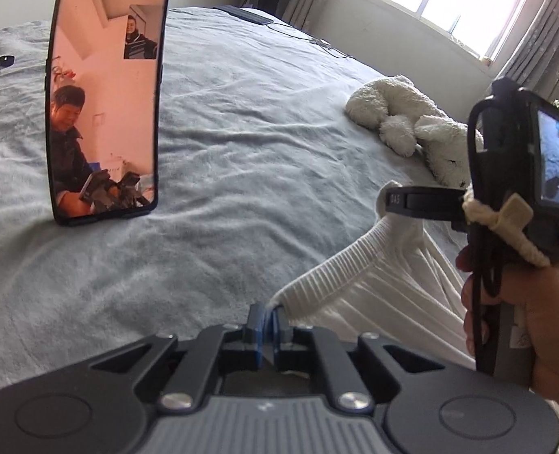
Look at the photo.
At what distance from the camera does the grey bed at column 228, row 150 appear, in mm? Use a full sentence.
The grey bed at column 228, row 150 sits 274mm from the camera.
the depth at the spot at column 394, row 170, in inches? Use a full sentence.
From the viewpoint of this photo, the spot at column 394, row 170 is 15.8in away.
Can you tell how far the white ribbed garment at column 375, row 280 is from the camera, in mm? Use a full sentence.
The depth of the white ribbed garment at column 375, row 280 is 205mm.
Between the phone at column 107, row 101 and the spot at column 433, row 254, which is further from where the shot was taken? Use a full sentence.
Of the spot at column 433, row 254 and the phone at column 107, row 101, the camera is farther from the spot at column 433, row 254.
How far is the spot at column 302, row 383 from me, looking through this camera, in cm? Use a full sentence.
From the viewpoint of this photo, the spot at column 302, row 383 is 14.6cm away.
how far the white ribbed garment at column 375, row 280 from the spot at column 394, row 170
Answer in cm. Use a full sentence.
The distance from the white ribbed garment at column 375, row 280 to the spot at column 394, row 170 is 24.8cm.
